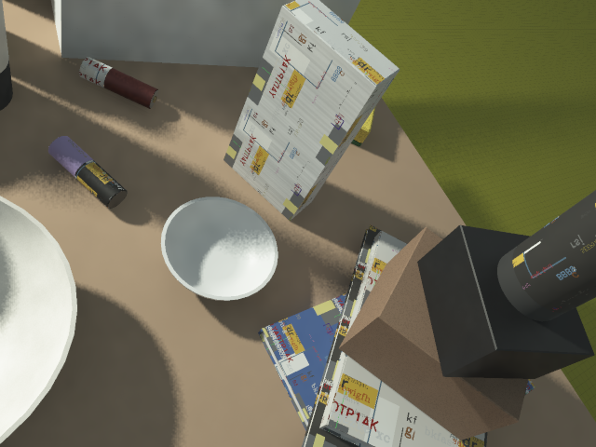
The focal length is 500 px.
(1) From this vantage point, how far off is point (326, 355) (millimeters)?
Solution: 416 mm or so.
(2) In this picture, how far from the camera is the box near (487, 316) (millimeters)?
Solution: It's roughly 304 mm from the lens.
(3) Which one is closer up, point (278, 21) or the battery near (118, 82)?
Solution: Point (278, 21), by the look of it.
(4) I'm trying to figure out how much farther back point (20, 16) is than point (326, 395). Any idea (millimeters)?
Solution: Looks like 119 mm.
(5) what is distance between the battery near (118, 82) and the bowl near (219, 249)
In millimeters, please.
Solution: I get 191 mm.
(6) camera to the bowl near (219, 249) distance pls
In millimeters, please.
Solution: About 441 mm from the camera.
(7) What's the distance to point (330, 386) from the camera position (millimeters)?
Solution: That's 392 mm.
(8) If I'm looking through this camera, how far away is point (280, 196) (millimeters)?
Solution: It's roughly 477 mm from the lens.
